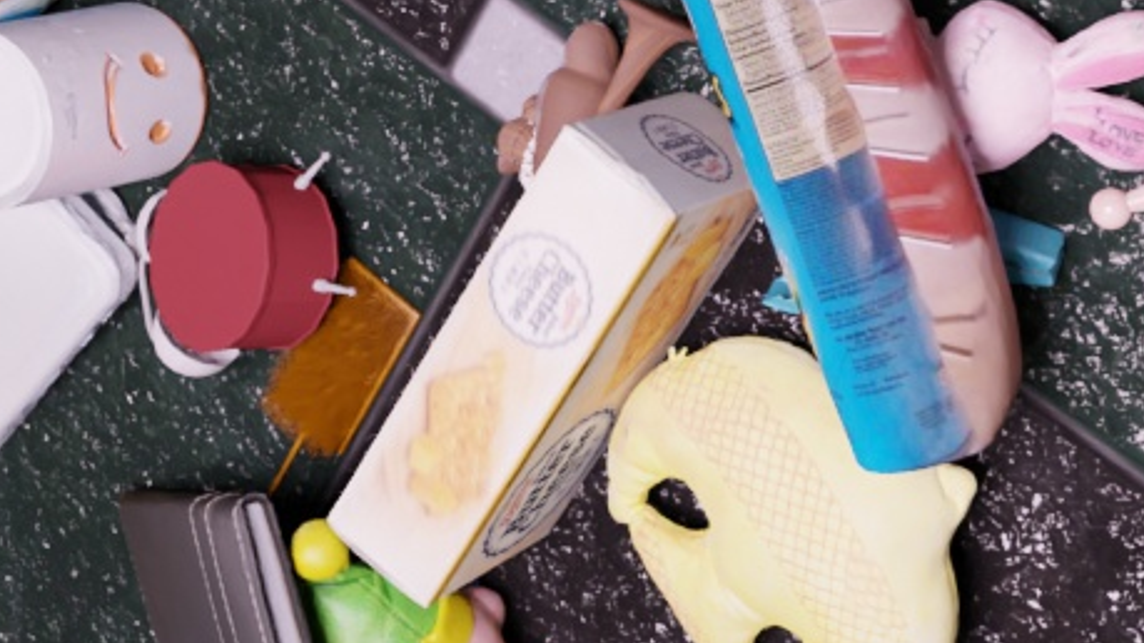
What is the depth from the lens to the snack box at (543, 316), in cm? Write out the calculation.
Edges: (708, 98), (394, 585)
Actual span across the line of sight ≈ 23.1 cm
Apparent span = √((708 - 394)² + (585 - 98)²) = 579 px
Focal length ≈ 2290 px
Distance from the camera = focal length · actual span / apparent span = 2290 · 23.1 / 579 = 91.4 cm
